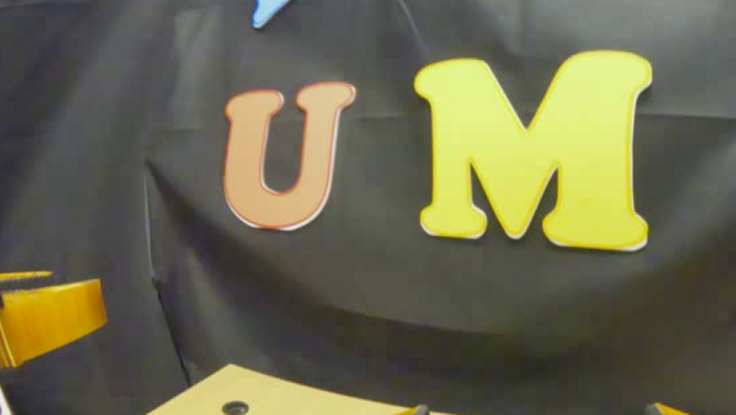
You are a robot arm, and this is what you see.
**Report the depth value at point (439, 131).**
25.2 inches

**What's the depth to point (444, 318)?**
26.2 inches

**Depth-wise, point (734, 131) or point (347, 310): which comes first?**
point (734, 131)

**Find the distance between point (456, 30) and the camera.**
24.5 inches

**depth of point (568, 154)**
20.8 inches

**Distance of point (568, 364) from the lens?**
22.5 inches

